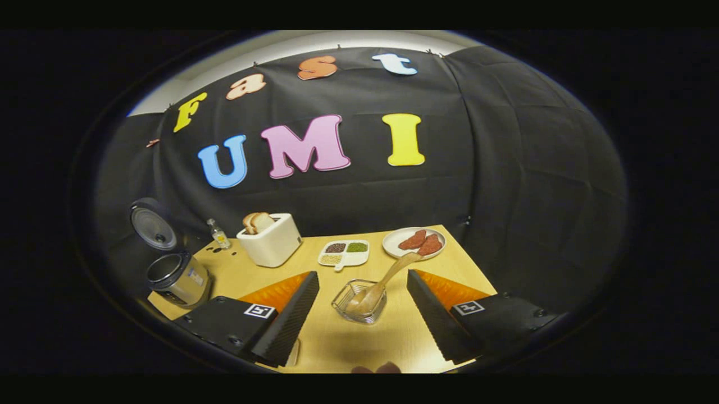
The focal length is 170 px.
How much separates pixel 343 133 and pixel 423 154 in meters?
0.332

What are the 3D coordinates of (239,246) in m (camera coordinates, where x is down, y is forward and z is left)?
(0.166, 0.628, 0.568)

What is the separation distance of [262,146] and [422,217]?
2.643 ft

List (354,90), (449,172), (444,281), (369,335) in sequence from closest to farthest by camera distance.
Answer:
(444,281) < (369,335) < (354,90) < (449,172)

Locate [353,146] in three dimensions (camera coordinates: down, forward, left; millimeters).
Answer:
(-301, 601, 26)

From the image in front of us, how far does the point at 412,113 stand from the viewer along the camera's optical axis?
20.88 inches

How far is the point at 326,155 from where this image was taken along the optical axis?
0.616 meters

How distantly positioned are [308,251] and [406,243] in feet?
1.109

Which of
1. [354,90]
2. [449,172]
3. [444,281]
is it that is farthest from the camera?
[449,172]

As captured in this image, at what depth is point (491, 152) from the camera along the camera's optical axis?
51.9cm

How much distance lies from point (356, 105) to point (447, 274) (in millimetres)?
716

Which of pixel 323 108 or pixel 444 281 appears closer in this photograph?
pixel 444 281

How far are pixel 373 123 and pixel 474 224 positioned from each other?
0.713 m

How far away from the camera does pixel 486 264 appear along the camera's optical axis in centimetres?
66.5

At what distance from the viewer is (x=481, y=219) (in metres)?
0.668

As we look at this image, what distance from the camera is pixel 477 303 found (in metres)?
0.065

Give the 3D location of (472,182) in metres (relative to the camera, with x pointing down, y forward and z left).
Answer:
(-0.183, 0.663, -0.542)

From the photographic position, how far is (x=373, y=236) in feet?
2.069

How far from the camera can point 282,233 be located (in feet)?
1.707

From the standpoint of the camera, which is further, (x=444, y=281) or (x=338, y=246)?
(x=338, y=246)

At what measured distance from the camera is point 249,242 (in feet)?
1.395

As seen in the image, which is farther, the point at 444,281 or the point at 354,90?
the point at 354,90

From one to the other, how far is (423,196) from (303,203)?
525mm
